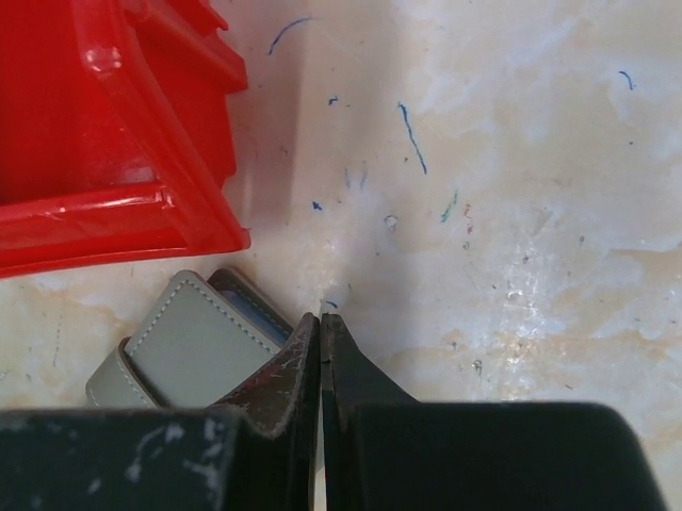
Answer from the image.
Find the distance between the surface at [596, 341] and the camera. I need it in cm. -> ~14.9 cm
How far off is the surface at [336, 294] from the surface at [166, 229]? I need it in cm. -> ~6.0 cm
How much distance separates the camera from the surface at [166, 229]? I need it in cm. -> ~12.9 cm
